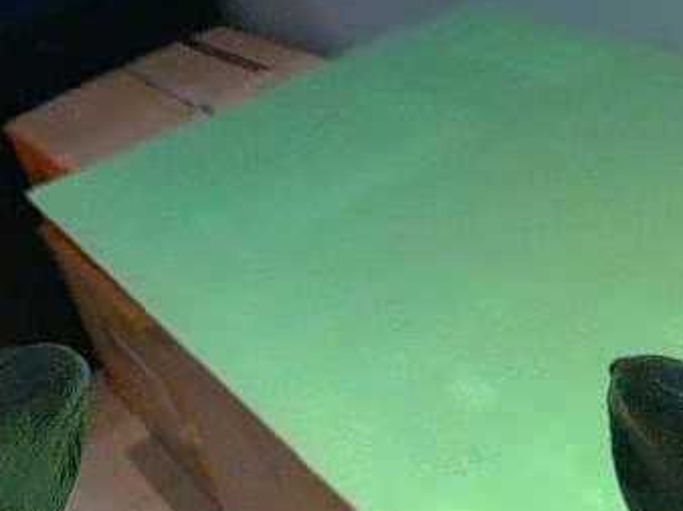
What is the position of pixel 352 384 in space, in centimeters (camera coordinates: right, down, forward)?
(0.5, 6.4, 39.6)

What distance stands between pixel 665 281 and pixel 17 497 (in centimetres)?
41.7

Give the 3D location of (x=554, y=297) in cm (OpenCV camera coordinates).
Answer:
(11.1, 2.4, 43.6)

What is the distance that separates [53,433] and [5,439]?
13 millimetres

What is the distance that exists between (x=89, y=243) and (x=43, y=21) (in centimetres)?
46.5

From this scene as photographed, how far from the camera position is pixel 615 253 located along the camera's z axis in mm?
462

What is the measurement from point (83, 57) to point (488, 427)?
2.345ft

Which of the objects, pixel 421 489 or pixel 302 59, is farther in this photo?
pixel 302 59

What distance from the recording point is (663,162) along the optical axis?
0.53 m

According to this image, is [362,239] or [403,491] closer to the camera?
[403,491]

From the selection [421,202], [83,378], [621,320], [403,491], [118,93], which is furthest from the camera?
[118,93]

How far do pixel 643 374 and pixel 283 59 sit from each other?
84.3cm

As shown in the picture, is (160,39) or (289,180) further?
(160,39)

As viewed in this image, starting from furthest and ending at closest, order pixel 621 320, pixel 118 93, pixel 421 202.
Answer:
pixel 118 93, pixel 421 202, pixel 621 320

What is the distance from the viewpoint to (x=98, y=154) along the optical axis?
79.6 cm

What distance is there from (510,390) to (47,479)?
0.32 m

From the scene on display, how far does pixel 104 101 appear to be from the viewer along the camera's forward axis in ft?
2.86

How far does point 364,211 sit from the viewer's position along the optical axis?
513 mm

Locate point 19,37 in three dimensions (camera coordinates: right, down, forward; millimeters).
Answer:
(-342, -231, 860)

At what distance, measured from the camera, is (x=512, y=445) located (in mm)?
361

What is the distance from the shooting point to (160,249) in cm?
49.6

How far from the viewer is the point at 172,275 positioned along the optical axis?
47.5 centimetres

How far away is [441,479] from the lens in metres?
0.35
